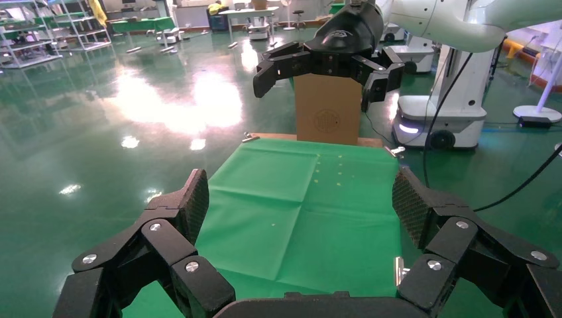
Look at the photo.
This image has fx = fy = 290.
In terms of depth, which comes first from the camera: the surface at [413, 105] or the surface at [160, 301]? The surface at [160, 301].
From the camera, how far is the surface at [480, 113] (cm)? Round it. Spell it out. Two hundred twelve centimetres.
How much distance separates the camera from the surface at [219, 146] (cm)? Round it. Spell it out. Two hundred sixty-six centimetres.
